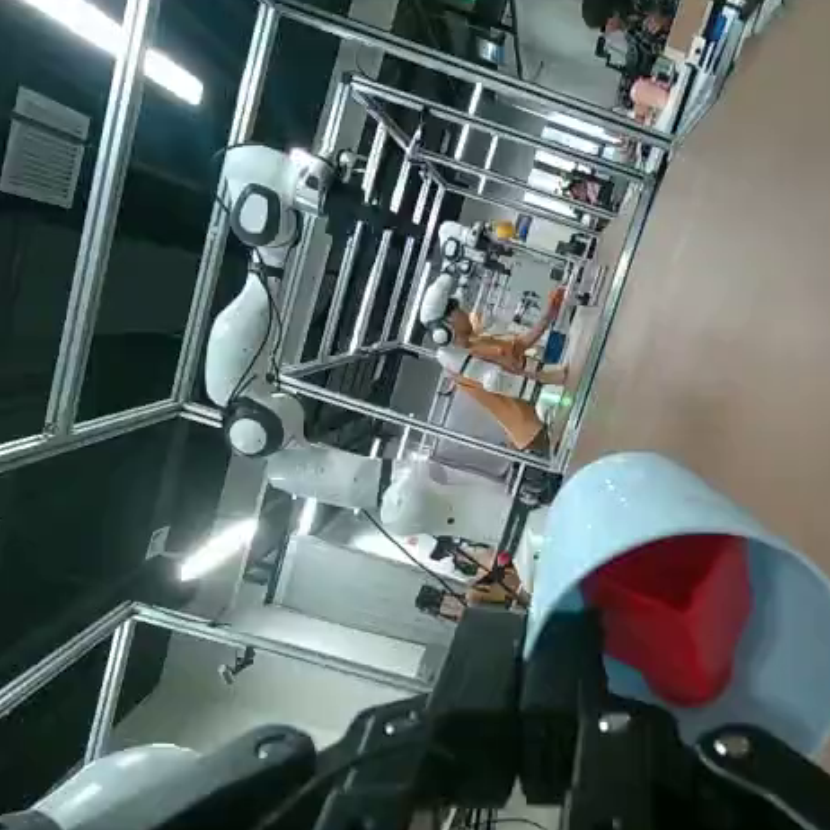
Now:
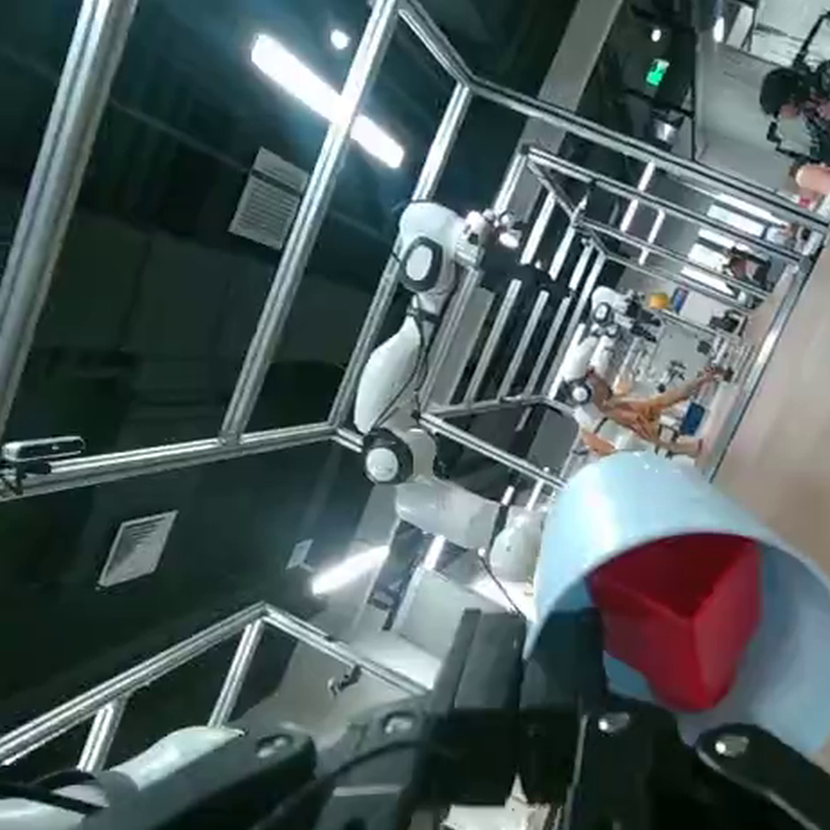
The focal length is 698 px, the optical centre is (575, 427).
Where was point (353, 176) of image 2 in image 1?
[152, 120]
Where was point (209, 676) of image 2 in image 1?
[77, 690]
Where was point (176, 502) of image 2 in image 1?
[1, 510]
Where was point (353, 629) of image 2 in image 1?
[231, 609]
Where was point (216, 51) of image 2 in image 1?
out of view
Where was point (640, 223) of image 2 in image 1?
[474, 150]
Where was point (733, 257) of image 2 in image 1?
[573, 179]
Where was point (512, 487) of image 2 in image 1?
[378, 437]
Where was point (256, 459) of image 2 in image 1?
[92, 449]
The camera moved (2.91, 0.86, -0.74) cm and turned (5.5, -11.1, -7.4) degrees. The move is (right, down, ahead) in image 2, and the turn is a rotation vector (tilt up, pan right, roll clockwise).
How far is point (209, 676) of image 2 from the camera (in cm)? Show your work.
Match in image 1: (77, 690)
Lens distortion: small
Corrected for the turn = (77, 690) rotated by (-5.5, 11.1, 7.4) degrees = (215, 681)
Parallax in x = 215 − 209 = 6 px, too small to triangulate
Depth ≈ 513.6 cm
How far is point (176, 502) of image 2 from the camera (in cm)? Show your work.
Match in image 1: (1, 510)
Lens distortion: small
Corrected for the turn = (1, 510) rotated by (-5.5, 11.1, 7.4) degrees = (185, 506)
Parallax in x = 185 − 176 = 9 px, too small to triangulate
Depth ≈ 420.6 cm
